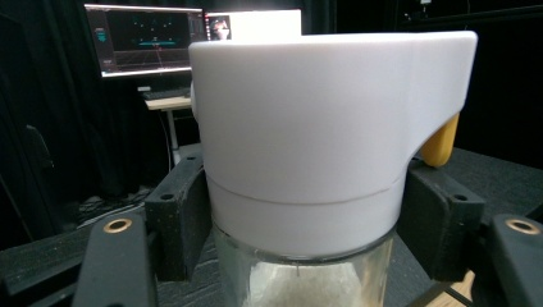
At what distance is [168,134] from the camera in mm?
1756

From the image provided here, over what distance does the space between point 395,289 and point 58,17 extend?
6.717 feet

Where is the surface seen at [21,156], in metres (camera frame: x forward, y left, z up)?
(1.059, 0.960, -0.013)

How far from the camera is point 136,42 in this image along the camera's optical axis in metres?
1.50

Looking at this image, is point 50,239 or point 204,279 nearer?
point 204,279

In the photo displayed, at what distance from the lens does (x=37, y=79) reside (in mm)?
1511

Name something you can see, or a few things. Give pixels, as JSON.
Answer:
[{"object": "jar", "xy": [307, 283]}]

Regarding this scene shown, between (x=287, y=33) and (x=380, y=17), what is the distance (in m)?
0.64

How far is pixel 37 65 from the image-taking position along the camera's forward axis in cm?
153.1

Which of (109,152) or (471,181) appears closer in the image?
(471,181)

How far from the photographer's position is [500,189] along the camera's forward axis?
0.914ft

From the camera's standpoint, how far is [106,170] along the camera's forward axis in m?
1.83

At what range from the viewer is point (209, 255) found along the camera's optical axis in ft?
0.67

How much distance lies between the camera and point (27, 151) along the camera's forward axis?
1081mm

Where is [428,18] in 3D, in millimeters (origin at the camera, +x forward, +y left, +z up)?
(1315, -755, 646)

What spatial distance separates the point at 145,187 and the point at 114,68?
0.86m

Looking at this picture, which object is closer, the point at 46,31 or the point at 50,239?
the point at 50,239

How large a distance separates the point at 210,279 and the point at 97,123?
1.91 m
